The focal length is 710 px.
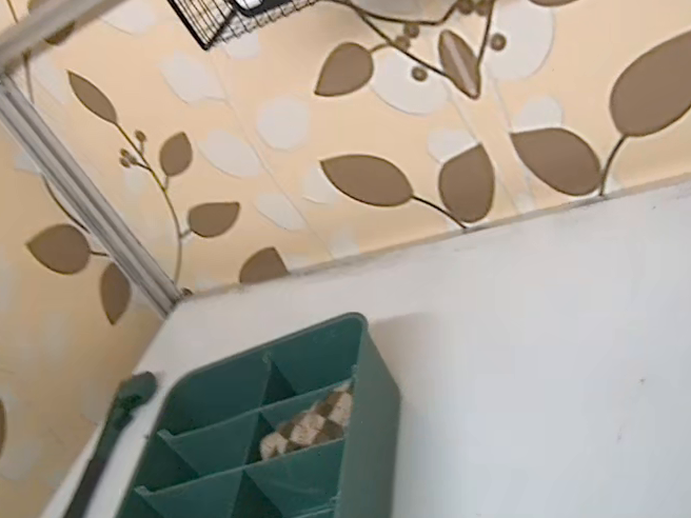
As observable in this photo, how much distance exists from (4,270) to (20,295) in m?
0.04

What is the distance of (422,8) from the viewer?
687 millimetres

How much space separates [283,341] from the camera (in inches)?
26.79

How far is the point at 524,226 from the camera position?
756 mm

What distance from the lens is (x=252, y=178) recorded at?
0.91 metres

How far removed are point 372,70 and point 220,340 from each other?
1.252ft

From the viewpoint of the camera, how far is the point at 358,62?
75.0cm

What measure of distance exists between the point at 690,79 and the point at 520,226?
209 millimetres

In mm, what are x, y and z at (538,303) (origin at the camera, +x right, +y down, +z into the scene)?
(178, 36, 662)

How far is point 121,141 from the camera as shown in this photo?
3.099 ft

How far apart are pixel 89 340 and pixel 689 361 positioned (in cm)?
79.0

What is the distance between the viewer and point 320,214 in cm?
90.8

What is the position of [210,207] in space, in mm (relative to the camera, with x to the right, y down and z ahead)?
(-186, -69, 971)

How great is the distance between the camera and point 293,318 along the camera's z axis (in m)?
0.87

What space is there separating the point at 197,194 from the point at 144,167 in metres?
0.08

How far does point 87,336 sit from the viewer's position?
3.330 feet

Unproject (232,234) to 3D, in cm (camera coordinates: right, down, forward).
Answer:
(-15.8, -3.6, 98.7)

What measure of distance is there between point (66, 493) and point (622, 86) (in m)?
0.75
